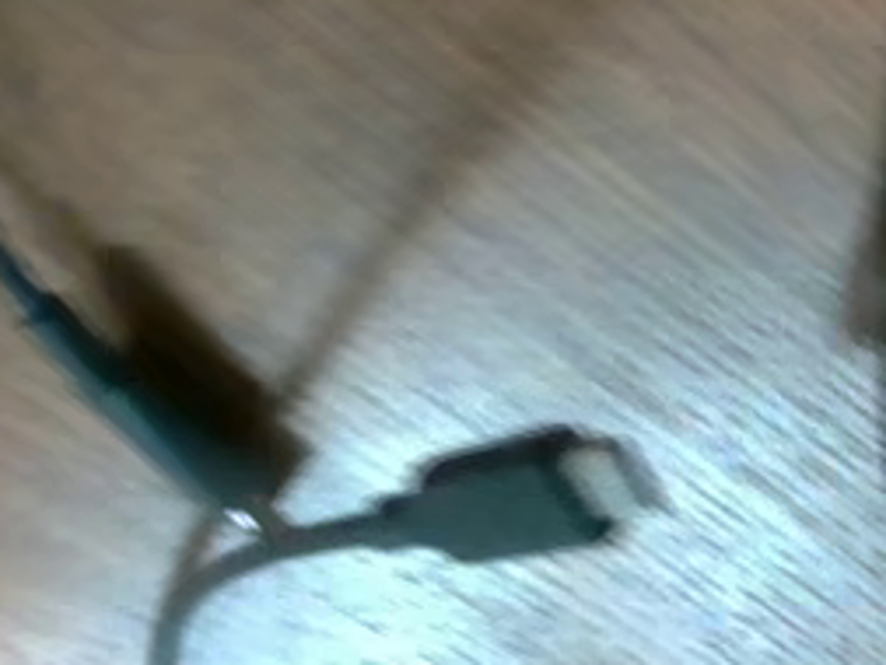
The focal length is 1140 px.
<question>I need the length of the plug seen at x=527, y=495. I need it in mm. Tell me briefly.</question>
<answer>About 38 millimeters.</answer>
